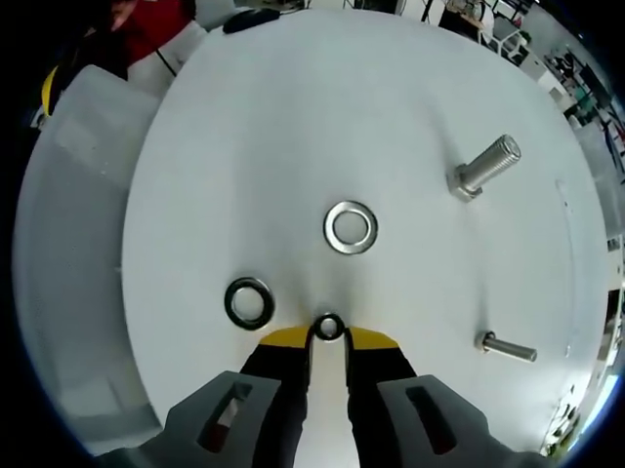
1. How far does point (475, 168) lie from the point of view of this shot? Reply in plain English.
In this image, the depth of point (475, 168) is roughly 4.2 in.
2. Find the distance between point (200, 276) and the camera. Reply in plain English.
Looking through the camera, point (200, 276) is about 4.9 in away.
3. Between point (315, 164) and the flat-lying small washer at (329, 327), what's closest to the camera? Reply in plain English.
Of point (315, 164) and the flat-lying small washer at (329, 327), the shallower in depth is the flat-lying small washer at (329, 327).
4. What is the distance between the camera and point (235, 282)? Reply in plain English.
Seen from the camera, point (235, 282) lies at a depth of 4.8 in.
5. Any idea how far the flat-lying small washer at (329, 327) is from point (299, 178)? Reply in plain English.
The vector from the flat-lying small washer at (329, 327) to point (299, 178) has a length of 3.8 in.
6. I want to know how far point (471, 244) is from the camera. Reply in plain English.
The camera sees point (471, 244) at a depth of 5.0 in.
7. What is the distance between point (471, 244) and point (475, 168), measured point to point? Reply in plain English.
The distance of point (471, 244) from point (475, 168) is about 2.2 in.
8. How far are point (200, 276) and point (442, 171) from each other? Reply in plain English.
The distance from point (200, 276) to point (442, 171) is 7.7 in.
